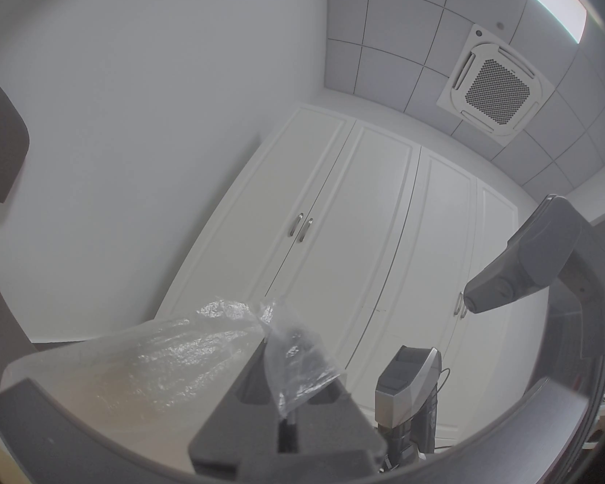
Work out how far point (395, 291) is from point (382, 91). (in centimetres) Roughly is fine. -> Estimated: 201 cm.
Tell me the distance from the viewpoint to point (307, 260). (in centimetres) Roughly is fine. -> Somewhere near 74 cm.
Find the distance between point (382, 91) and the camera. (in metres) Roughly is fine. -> 1.55 m from the camera.
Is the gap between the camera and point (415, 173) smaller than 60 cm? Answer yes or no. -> no
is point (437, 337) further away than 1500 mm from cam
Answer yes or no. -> no
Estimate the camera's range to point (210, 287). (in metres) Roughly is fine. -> Approximately 0.71 m.
